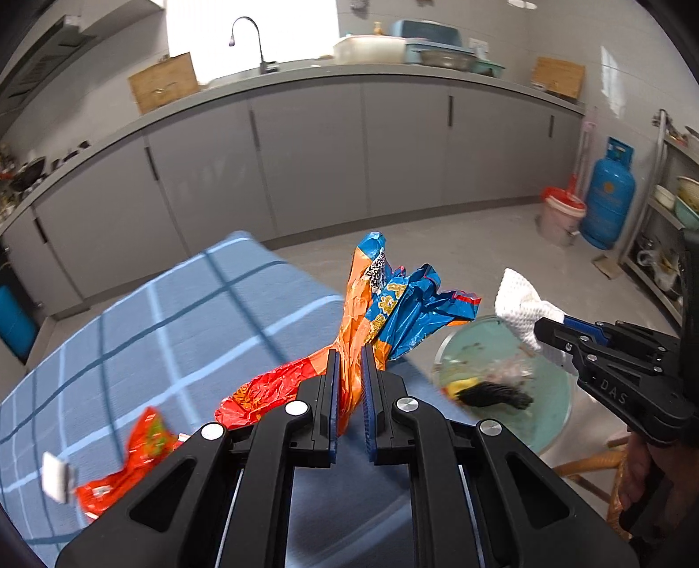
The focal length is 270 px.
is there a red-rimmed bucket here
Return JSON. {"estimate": true}
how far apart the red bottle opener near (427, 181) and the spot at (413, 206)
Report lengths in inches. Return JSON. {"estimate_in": null}
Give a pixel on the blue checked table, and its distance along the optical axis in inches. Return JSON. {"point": [173, 315], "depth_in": 11.5}
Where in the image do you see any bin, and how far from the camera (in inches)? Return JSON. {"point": [552, 394], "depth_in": 12.1}
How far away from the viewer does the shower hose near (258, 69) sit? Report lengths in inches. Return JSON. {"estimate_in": null}
